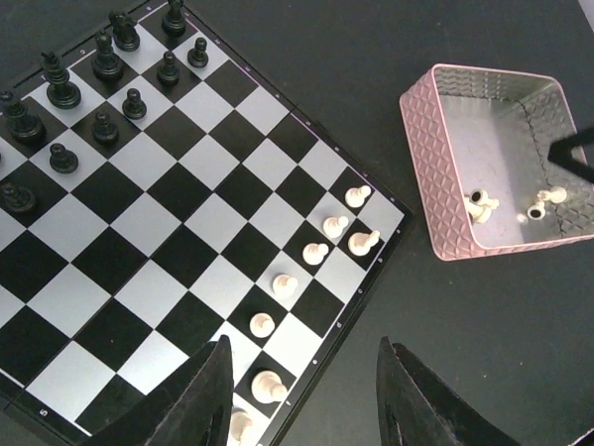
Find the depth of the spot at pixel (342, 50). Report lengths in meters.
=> 0.374m
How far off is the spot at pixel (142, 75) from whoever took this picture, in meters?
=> 0.282m
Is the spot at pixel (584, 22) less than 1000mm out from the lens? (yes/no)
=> yes
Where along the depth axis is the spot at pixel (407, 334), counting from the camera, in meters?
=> 0.316m
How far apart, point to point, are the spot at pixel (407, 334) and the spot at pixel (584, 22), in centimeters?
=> 54.1cm
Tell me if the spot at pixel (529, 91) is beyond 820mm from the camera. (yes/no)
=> no
